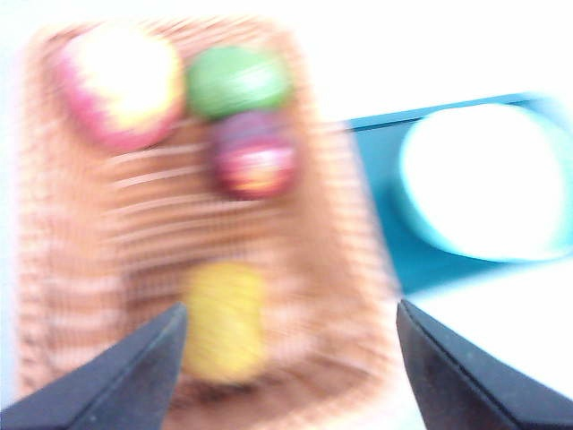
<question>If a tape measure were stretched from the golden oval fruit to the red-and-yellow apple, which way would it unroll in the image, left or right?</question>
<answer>left</answer>
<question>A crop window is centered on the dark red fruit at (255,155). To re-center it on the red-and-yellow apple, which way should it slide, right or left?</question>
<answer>left</answer>
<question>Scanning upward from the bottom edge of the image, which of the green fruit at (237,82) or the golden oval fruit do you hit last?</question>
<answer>the green fruit</answer>
